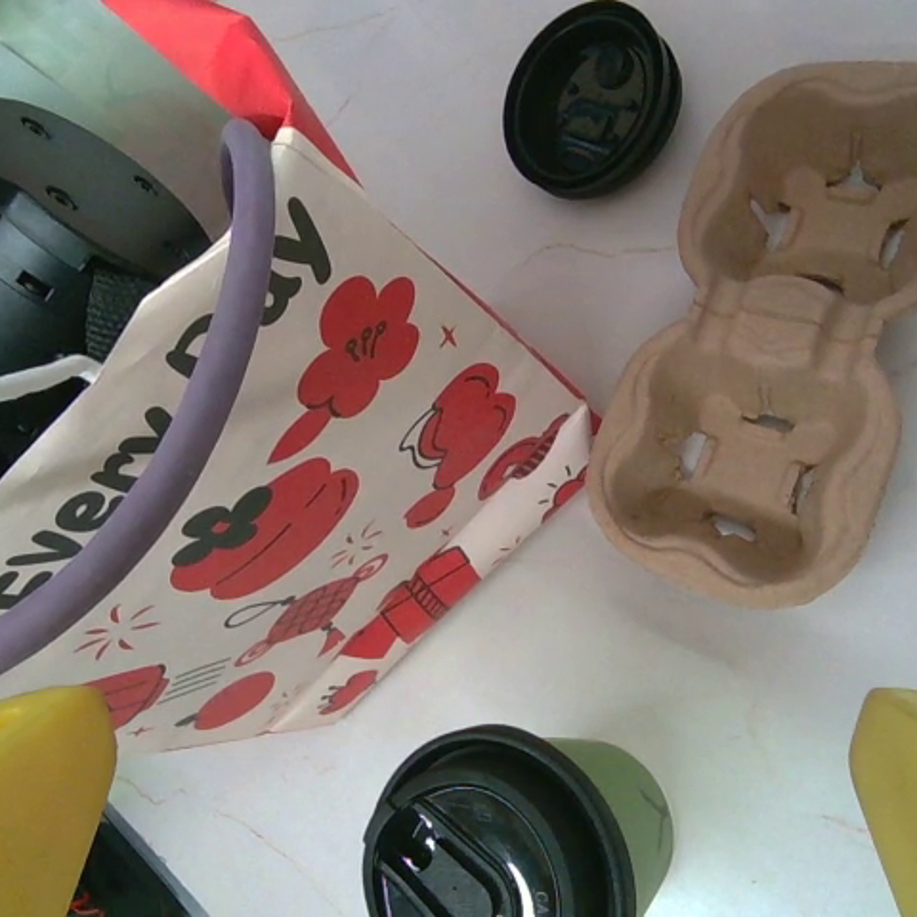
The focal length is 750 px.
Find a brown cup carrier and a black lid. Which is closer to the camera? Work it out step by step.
Brown cup carrier: at (749, 438), depth ≈ 31.8 cm
Black lid: at (597, 86), depth ≈ 38.1 cm
Depths: 31.8 < 38.1
Closer to the camera: brown cup carrier
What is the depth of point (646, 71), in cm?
35.8
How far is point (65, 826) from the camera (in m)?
0.09
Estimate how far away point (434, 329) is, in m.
0.20
